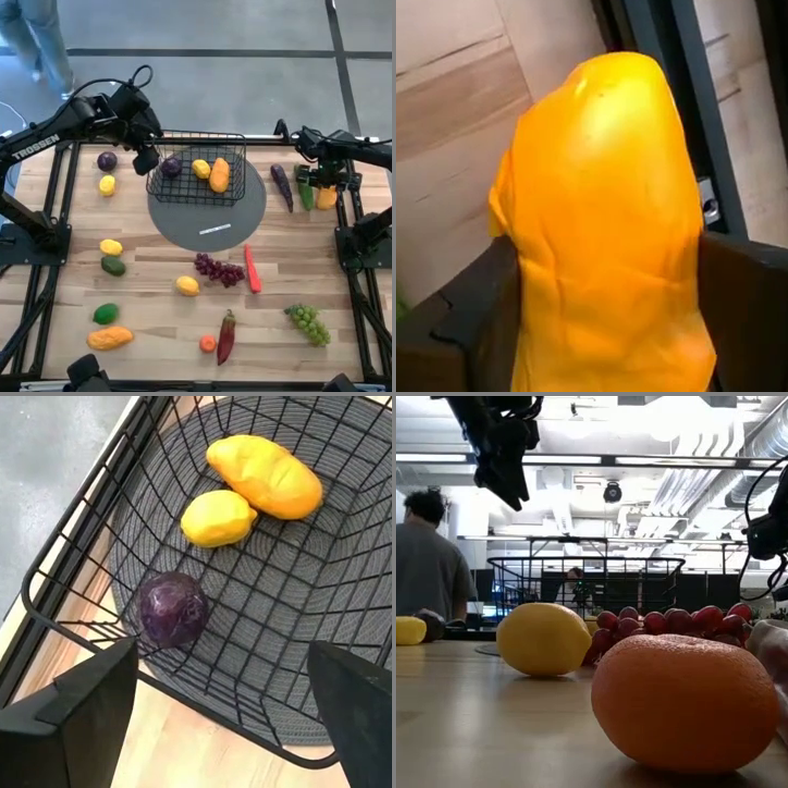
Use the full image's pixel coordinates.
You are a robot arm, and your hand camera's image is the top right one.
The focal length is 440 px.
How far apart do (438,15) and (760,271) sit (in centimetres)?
10.3

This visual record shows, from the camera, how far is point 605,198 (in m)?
0.093

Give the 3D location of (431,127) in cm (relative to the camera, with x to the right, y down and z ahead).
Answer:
(-4.6, -2.0, 12.1)

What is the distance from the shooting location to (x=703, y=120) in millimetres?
132

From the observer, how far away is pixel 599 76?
0.317 feet

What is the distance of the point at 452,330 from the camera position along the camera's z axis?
0.199ft

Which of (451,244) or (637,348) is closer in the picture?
(637,348)

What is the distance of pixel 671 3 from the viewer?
123 mm

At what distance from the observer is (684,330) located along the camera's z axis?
0.103 meters

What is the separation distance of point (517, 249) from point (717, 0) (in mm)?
107

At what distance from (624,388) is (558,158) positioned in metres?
0.056

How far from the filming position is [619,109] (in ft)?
0.309

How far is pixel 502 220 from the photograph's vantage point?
100mm

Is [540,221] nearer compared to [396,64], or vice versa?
[540,221]

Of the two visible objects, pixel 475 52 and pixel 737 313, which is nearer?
pixel 737 313

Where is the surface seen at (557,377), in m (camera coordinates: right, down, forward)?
(-0.008, 0.041, 0.099)

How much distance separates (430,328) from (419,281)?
0.078 metres
